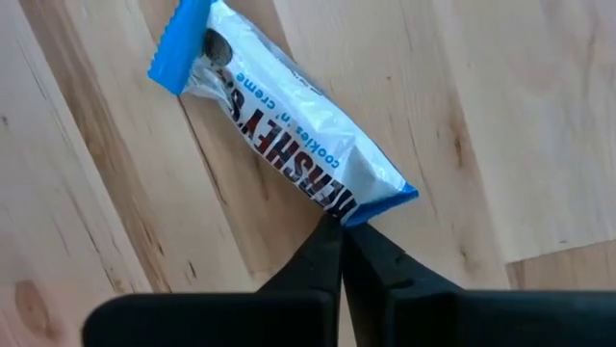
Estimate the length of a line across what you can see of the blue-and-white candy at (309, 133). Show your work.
Real span: about 7.4 cm
Edges: (167, 24), (401, 204)
Apparent span = sqrt((401 - 167)^2 + (204 - 24)^2) = 295 px
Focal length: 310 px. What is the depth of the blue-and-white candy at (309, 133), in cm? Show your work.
Distance = focal length * real span / apparent span = 310 * 7.4 / 295 = 7.8 cm
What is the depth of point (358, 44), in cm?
7.3
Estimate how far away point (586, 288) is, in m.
0.081
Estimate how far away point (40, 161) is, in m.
0.098
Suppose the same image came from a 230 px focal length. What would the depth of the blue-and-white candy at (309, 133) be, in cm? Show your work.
Distance = focal length * real span / apparent span = 230 * 7.4 / 295 = 5.8 cm
